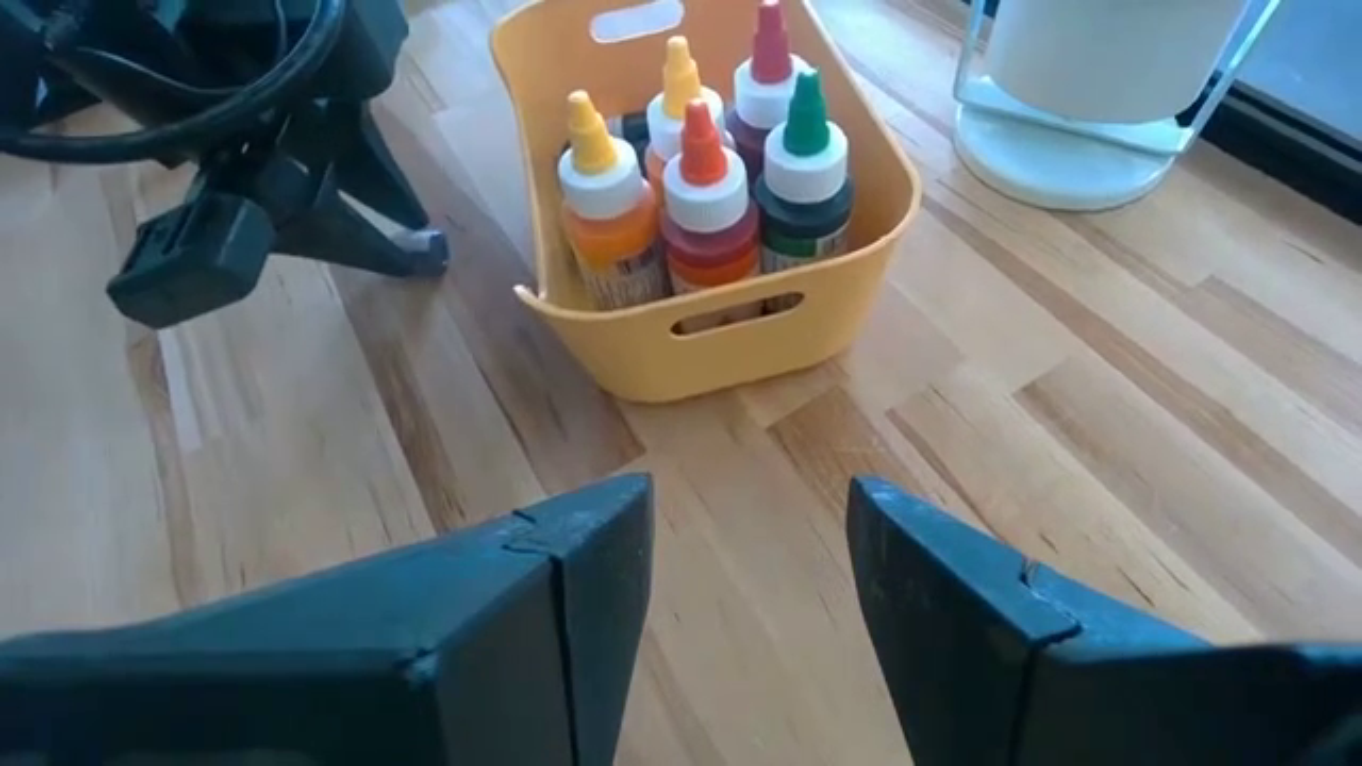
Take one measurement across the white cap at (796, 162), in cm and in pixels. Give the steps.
Actual size ≈ 2.6 cm
Opposite edges: (765, 162), (845, 162)
Apparent size = 845 − 765 = 80 px
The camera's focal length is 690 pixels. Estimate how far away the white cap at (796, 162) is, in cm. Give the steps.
Distance = focal length × actual size ÷ apparent size = 690 × 2.6 ÷ 80 = 22.4 cm
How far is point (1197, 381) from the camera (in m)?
0.274
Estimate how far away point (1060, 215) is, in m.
0.329
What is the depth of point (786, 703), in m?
0.228
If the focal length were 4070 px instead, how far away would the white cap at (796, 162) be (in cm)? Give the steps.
Distance = focal length × actual size ÷ apparent size = 4070 × 2.6 ÷ 80 = 132.3 cm
